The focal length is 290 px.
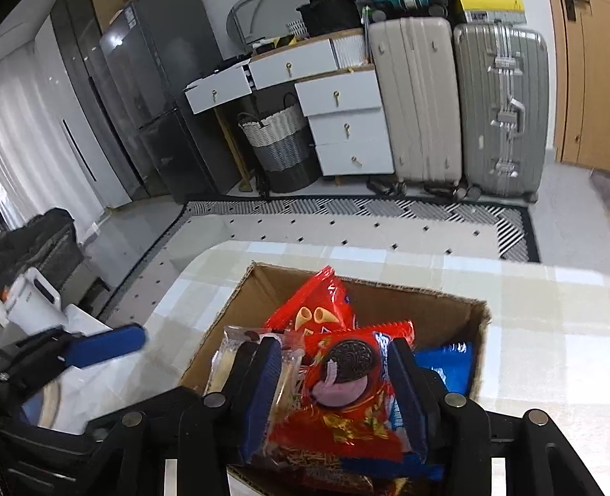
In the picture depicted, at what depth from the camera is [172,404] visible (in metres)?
0.08

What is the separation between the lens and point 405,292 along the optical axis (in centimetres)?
19.0

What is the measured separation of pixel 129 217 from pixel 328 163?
220.1 cm

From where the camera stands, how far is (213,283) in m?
0.46

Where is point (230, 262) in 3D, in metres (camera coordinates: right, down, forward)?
(-0.128, 0.023, 0.491)

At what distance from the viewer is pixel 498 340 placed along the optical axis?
23.2 centimetres

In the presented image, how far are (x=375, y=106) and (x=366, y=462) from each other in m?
1.32

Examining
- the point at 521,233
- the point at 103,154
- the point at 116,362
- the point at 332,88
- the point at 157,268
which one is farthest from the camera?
the point at 103,154

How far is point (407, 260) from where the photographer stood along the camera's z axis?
357mm

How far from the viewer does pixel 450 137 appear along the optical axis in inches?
42.56

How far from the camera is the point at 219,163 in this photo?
1917 millimetres

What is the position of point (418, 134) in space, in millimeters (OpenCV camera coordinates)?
(489, -516, 1153)

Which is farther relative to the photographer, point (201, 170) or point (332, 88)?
point (201, 170)

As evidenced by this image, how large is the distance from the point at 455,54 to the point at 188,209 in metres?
2.00

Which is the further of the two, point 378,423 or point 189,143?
point 189,143

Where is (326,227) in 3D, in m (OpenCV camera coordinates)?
(0.100, -0.093, 1.348)

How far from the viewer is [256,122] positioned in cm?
144.6

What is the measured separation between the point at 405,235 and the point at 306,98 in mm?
803

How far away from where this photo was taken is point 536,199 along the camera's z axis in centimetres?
101.5

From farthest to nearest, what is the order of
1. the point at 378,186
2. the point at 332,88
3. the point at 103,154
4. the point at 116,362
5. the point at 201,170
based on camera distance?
the point at 103,154
the point at 201,170
the point at 378,186
the point at 332,88
the point at 116,362

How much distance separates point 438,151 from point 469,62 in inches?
17.74

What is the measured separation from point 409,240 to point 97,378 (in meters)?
1.11

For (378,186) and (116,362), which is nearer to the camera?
(116,362)
